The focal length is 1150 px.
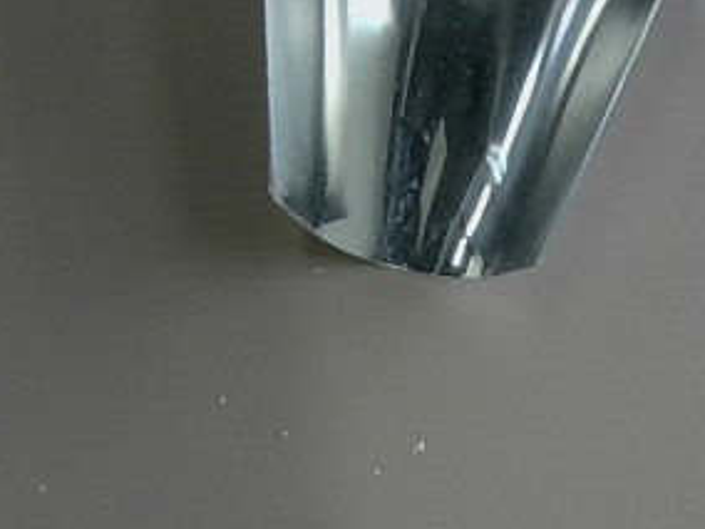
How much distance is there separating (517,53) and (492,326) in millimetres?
72

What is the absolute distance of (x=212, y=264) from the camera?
30.9 centimetres

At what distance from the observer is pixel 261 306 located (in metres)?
0.308

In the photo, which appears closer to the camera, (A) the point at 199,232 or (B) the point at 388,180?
(B) the point at 388,180

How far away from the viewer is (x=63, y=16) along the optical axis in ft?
1.017

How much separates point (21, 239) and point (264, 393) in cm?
7.4

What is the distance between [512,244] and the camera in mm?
286

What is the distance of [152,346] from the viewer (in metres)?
0.313

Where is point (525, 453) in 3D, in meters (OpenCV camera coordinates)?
(0.045, 0.050, 0.301)

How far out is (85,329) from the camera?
0.315 metres

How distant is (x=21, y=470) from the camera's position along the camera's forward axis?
12.61 inches

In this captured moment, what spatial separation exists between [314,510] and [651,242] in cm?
11.5

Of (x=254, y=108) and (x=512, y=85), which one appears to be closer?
(x=512, y=85)

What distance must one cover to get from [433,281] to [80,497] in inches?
4.35

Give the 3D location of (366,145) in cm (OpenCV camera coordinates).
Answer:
(0.4, -2.9, 28.3)

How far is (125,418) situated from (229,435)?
28 millimetres

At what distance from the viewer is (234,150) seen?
30.6 centimetres

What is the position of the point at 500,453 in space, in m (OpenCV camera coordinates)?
(0.039, 0.050, 0.302)

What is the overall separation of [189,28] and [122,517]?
0.427 ft

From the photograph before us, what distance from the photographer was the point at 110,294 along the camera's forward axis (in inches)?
12.34
